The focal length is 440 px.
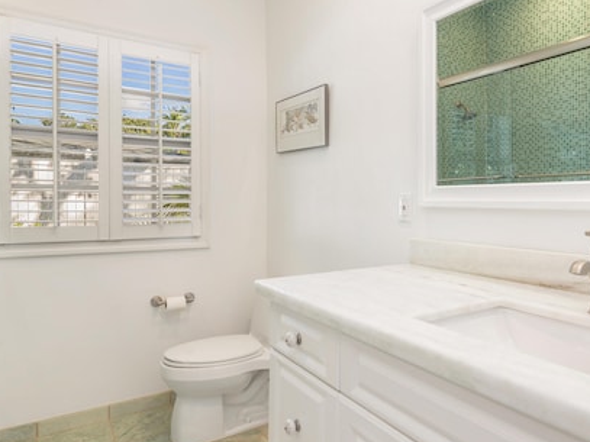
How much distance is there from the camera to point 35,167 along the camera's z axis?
2.27 meters

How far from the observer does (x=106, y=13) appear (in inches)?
94.3

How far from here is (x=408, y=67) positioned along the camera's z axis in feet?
5.42

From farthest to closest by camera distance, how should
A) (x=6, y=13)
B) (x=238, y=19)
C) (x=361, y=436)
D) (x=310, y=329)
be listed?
(x=238, y=19), (x=6, y=13), (x=310, y=329), (x=361, y=436)

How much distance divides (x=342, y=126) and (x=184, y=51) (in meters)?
1.11

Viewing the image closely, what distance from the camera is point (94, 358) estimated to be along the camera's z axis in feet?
7.94

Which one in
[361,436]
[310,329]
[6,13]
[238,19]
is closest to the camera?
[361,436]

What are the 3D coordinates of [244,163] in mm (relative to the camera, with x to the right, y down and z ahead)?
(-295, -356, 2738)

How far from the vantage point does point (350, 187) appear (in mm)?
2012

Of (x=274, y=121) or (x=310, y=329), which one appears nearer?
(x=310, y=329)

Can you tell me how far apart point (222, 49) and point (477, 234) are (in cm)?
194

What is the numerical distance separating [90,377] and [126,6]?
1931mm

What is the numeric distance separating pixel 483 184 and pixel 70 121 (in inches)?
78.3

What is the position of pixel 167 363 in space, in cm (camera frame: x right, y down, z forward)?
(-56, 64, 211)

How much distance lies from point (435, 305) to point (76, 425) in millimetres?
2105

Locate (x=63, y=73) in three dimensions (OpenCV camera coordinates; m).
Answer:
(-1.12, -0.73, 2.31)

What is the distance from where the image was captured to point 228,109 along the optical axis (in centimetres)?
268

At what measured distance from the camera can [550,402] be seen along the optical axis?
0.51 m

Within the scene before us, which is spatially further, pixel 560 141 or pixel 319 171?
pixel 319 171

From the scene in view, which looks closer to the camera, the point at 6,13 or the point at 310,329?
the point at 310,329

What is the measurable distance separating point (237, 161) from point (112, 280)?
934 mm

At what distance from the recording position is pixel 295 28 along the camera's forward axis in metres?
2.45

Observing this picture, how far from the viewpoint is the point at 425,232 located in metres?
1.59
